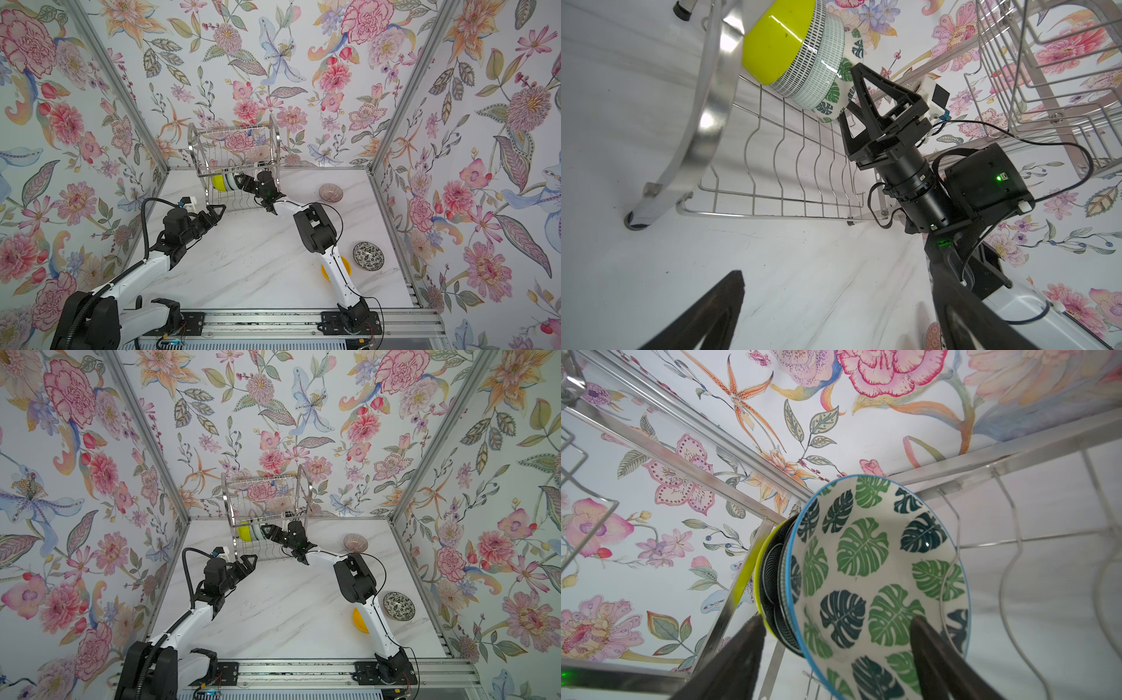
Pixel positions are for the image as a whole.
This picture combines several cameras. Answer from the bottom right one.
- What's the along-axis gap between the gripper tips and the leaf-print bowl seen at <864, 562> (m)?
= 0.065
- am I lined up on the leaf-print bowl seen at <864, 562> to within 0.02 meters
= No.
